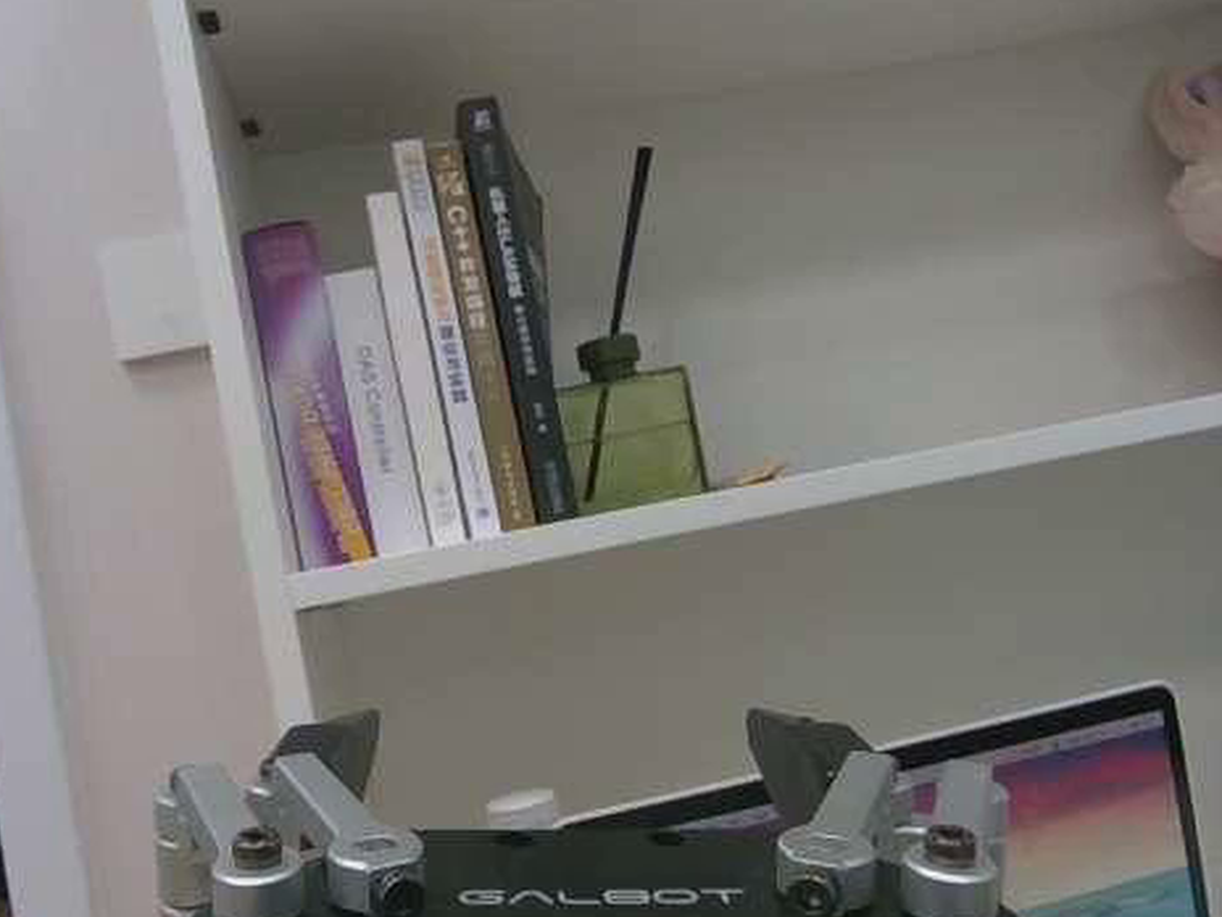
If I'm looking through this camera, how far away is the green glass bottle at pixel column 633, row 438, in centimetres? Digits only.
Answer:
66.7
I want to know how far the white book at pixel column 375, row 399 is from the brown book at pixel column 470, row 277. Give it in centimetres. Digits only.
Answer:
8.9
